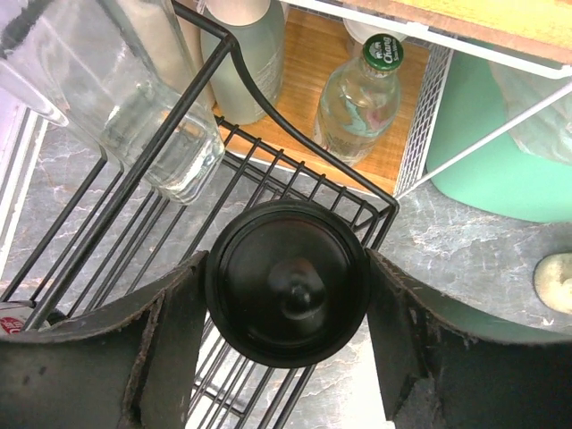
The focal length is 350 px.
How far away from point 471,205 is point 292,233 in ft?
1.07

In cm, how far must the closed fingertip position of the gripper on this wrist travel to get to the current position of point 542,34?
14.8

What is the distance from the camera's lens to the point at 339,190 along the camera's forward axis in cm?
25.6

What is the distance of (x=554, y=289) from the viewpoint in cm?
36.8

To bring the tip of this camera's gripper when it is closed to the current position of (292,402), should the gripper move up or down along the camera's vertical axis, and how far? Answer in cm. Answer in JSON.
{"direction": "down", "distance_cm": 8.6}

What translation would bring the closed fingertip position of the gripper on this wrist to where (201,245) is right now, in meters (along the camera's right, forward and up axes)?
(-0.094, 0.227, -0.013)

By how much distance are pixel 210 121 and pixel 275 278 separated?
4.95 inches

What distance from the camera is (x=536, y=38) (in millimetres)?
150

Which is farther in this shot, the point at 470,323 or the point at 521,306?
the point at 521,306

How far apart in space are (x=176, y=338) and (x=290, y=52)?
0.38m

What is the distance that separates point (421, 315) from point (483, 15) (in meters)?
0.14

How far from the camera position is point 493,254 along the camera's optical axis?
392mm

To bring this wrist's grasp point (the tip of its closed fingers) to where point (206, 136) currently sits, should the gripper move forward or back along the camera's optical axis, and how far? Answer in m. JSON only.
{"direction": "forward", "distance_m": 0.062}

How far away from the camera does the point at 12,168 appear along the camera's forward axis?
15.05 inches

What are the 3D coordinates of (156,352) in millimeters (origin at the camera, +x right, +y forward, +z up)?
(-34, 88, -35)

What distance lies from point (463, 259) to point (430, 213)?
6.3 centimetres

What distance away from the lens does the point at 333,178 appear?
0.39m

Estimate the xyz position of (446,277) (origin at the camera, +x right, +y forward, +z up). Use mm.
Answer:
(171, 385, -69)

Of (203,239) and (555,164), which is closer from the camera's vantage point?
(555,164)

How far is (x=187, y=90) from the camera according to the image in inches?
5.63

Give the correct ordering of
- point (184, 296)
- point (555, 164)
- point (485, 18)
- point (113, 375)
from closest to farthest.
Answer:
point (113, 375), point (184, 296), point (485, 18), point (555, 164)

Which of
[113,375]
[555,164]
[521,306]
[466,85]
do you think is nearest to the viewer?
[113,375]

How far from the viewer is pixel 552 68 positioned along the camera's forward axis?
0.16m

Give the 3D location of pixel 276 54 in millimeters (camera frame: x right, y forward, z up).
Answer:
(-13, 300, 139)

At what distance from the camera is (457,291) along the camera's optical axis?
0.38 m

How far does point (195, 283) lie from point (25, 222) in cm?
35.6

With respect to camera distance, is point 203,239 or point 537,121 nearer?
point 537,121
